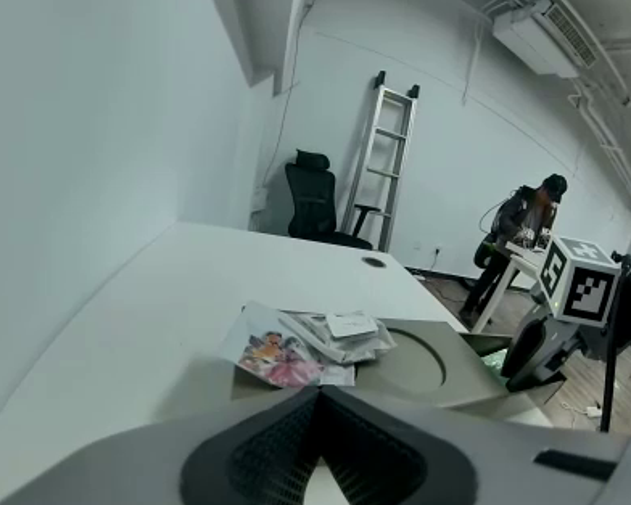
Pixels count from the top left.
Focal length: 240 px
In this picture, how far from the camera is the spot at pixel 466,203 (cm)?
around 253.4 cm
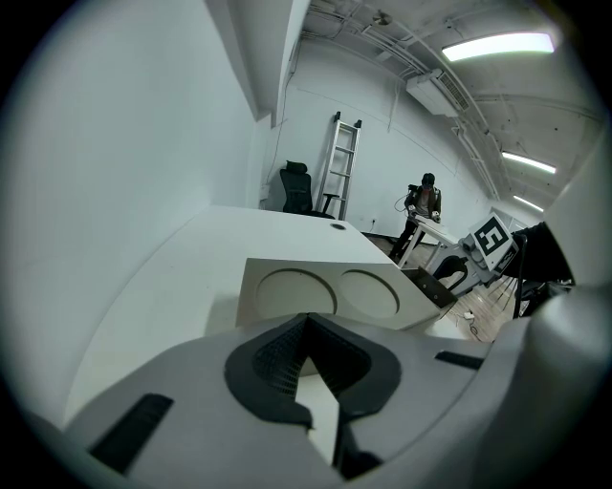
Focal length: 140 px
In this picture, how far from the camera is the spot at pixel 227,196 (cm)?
around 72.1 cm
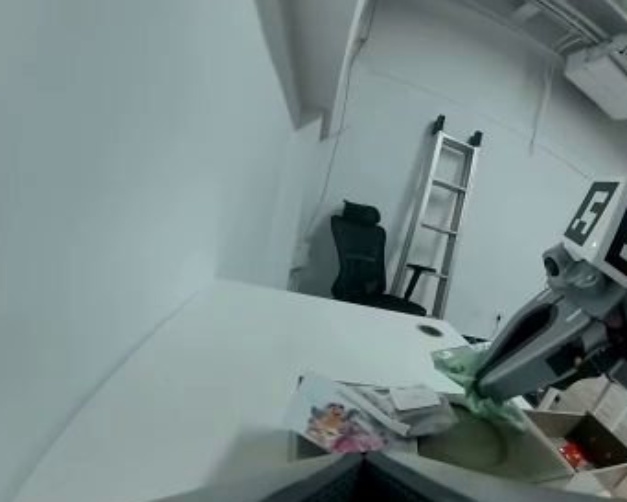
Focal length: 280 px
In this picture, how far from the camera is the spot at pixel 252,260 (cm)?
around 111.2 cm
